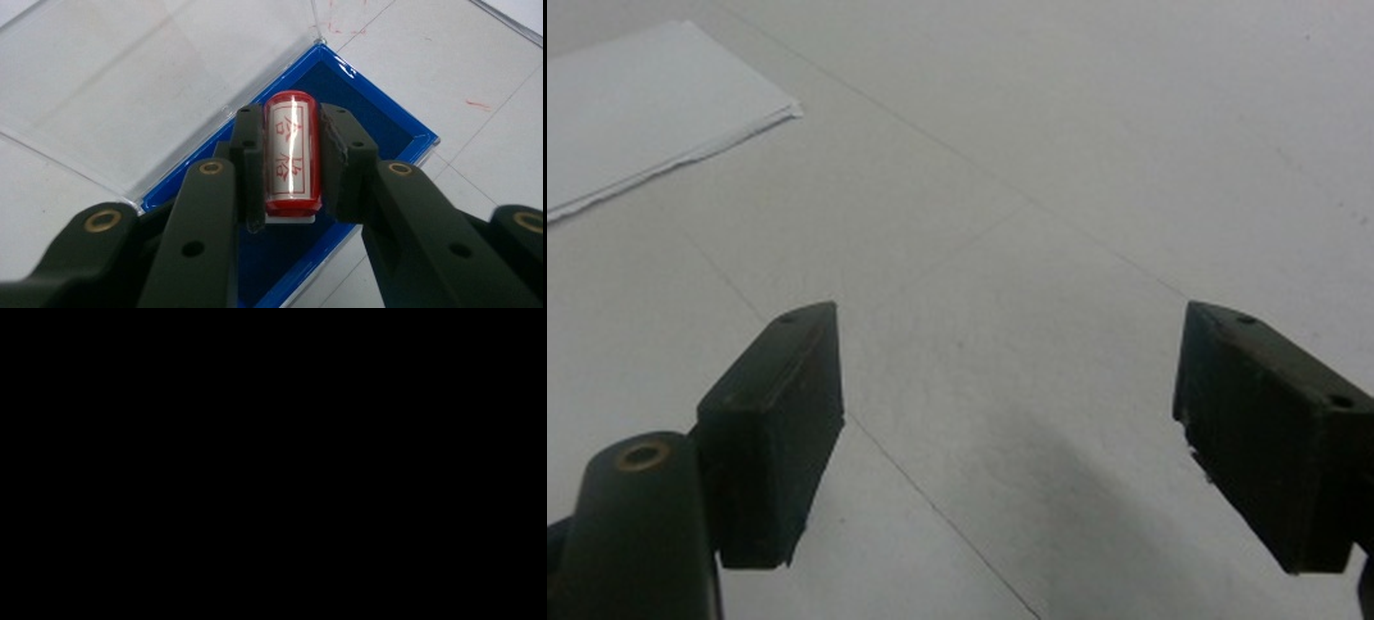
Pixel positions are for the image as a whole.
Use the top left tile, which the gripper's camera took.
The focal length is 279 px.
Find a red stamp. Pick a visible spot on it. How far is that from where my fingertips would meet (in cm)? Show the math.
Where the fingertips would meet: at (284, 142), depth: about 10.8 cm
Red stamp: at (292, 154), depth: about 10.4 cm
Forward = object depth - fingertip depth = 10.4 - 10.8 = -0.4 cm
Right of the fingertips: about 0.3 cm
Down from the fingertips: about 0.5 cm
Straight-line distance = sqrt(forward^2 + right^2 + down^2) = sqrt((-0.4)^2 + 0.3^2 + 0.5^2) = 0.7 cm
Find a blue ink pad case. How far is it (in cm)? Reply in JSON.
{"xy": [377, 126], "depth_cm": 14.5}
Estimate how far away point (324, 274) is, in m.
0.141
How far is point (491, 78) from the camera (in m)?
0.164
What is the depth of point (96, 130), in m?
0.170
